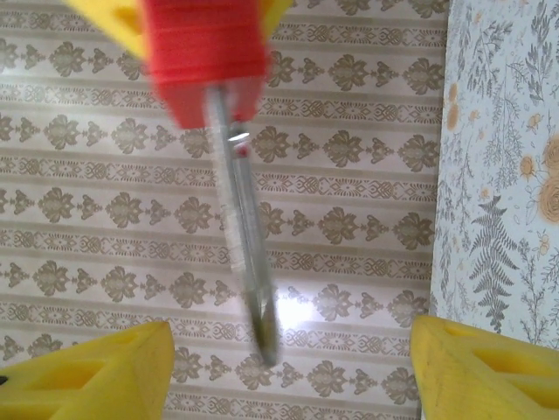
Of the spot at pixel [547, 185] and the spot at pixel [67, 59], the one in front from the camera's view is the spot at pixel [547, 185].
The z-distance from the camera to the spot at pixel [361, 73] is 624 millimetres.
In this image, the depth of the spot at pixel [303, 210] is roughly 629 millimetres.
The estimated distance from the spot at pixel [361, 73] to the spot at pixel [469, 61] is 190 millimetres.
